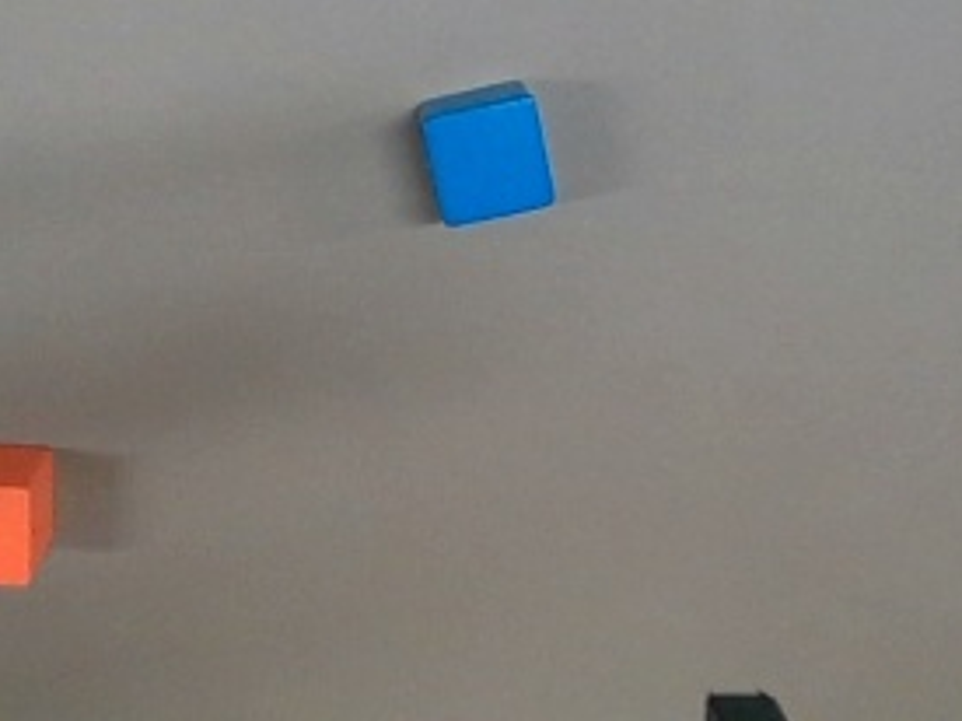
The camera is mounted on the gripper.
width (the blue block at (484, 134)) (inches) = 1.9
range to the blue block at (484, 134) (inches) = 22.7
